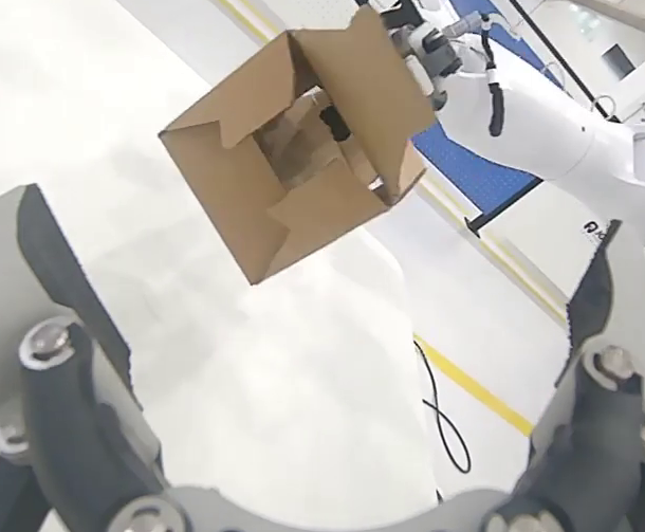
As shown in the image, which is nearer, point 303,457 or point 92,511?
point 92,511

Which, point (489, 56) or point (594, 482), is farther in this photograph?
point (489, 56)

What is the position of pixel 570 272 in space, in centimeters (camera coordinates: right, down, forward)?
(187.2, 5.4, 376.9)

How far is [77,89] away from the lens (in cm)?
40.7

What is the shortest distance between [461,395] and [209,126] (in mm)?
1997

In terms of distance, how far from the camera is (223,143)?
210 mm

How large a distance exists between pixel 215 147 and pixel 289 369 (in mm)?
236

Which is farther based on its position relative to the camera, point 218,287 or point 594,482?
point 218,287

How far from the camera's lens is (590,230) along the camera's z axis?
352.4 centimetres

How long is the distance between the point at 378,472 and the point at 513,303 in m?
3.03

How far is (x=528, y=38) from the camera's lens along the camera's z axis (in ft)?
9.95

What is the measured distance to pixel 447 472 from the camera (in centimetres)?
166.4

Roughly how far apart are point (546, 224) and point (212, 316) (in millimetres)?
3641

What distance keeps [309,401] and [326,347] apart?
2.70 inches

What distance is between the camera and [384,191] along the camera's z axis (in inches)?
7.89

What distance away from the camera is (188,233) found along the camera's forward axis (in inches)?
16.25

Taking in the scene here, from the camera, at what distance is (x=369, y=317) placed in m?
0.57

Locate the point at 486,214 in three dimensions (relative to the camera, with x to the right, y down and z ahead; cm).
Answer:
(118.0, -36.8, 358.0)

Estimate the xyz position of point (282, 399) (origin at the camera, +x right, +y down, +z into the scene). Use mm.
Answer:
(-29, 97, 390)

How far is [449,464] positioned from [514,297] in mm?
1839

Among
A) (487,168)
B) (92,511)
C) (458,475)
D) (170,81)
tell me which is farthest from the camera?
(487,168)

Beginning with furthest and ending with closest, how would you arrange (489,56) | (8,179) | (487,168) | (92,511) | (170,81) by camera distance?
(487,168)
(170,81)
(489,56)
(8,179)
(92,511)

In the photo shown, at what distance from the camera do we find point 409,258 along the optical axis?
250.9 cm
